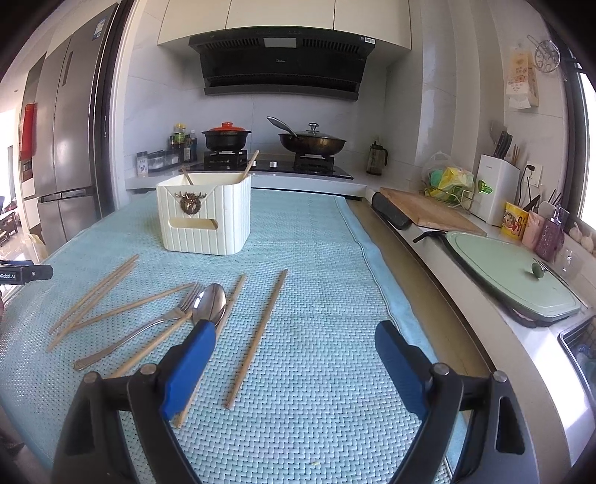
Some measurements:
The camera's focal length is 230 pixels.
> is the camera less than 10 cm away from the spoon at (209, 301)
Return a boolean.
False
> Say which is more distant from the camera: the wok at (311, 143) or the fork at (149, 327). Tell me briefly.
The wok is the more distant one.
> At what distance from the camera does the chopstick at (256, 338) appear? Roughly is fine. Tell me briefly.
About 24 cm from the camera.
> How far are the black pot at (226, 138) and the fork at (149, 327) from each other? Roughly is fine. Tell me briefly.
Best guess: 96 cm.
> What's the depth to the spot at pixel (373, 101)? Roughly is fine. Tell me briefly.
Somewhere near 109 cm.
